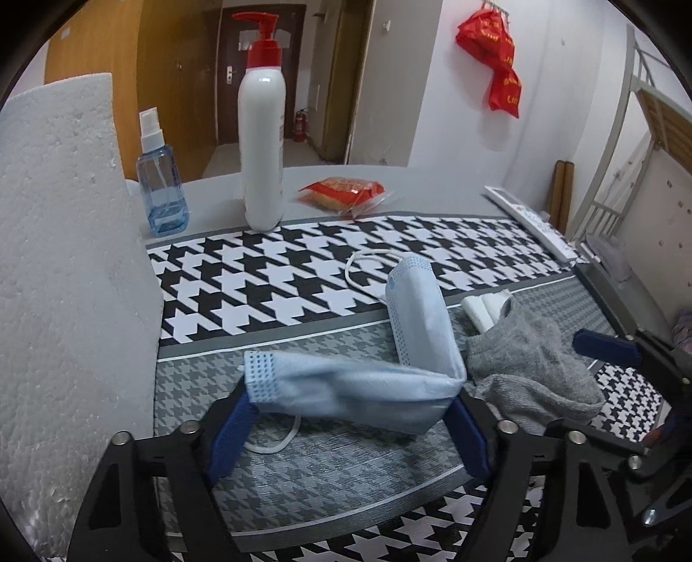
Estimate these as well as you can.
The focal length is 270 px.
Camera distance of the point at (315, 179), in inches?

Close to 12.7 inches.

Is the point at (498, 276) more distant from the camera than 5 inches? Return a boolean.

true

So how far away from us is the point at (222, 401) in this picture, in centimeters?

Somewhere near 8.4 centimeters.

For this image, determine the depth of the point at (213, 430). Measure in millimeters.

Maybe 70 millimeters.

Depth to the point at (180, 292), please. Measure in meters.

Roughly 0.170 meters.

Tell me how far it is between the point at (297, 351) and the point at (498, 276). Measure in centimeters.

About 19.8 centimeters apart.

